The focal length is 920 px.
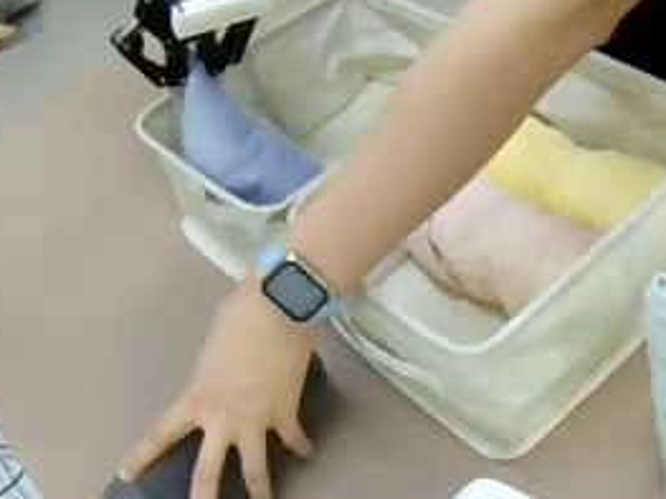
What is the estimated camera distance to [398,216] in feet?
1.94

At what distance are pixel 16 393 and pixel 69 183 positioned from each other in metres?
0.29

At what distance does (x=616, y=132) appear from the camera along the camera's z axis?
744mm

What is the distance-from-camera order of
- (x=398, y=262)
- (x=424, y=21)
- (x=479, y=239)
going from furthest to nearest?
1. (x=424, y=21)
2. (x=398, y=262)
3. (x=479, y=239)

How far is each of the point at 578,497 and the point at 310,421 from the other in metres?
0.22

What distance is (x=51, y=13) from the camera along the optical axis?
132.26 inches

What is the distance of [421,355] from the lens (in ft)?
2.01

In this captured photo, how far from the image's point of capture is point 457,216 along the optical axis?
71.1cm

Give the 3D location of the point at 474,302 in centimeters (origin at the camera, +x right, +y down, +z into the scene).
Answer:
(11.6, 4.3, 75.0)

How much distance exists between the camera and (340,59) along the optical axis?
943 millimetres

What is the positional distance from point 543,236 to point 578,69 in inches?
6.40

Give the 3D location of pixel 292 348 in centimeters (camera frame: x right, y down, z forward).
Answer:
(-2.9, 6.9, 64.2)

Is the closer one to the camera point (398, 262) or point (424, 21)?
point (398, 262)

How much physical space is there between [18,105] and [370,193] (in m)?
2.67

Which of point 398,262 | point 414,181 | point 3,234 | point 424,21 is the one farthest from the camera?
point 3,234

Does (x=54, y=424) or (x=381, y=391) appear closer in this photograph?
(x=381, y=391)

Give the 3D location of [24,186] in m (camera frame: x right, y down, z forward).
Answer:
(-0.371, -0.079, 1.064)

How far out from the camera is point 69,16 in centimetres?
329.0

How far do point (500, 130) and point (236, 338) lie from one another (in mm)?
231

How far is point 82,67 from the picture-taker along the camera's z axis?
3.00 m

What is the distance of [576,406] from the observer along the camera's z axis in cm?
66.1

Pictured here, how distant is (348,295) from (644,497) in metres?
0.25
